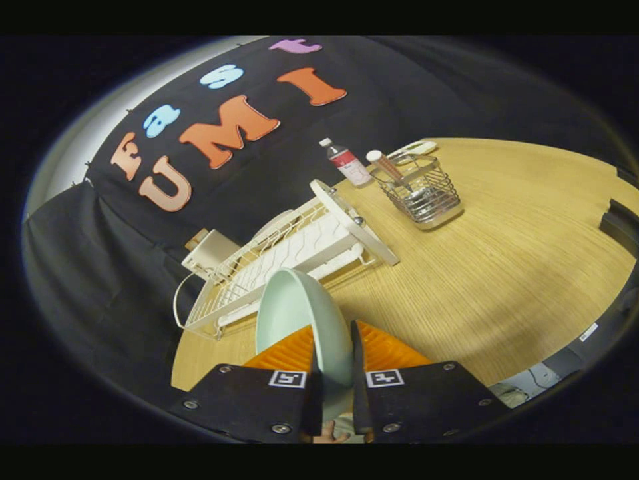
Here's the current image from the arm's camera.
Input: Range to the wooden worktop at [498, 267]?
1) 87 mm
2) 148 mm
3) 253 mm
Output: 2
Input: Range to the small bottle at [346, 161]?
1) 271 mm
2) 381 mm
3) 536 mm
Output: 3
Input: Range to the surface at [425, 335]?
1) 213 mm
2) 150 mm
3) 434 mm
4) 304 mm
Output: 2
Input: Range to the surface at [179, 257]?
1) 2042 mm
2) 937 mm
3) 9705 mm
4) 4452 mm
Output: 2
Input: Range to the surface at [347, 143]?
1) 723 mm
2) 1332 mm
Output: 1
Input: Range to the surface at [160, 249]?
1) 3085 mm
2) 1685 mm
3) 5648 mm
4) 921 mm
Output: 4
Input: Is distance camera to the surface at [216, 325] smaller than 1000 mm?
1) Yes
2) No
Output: 1
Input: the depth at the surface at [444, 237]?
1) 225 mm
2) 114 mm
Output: 1
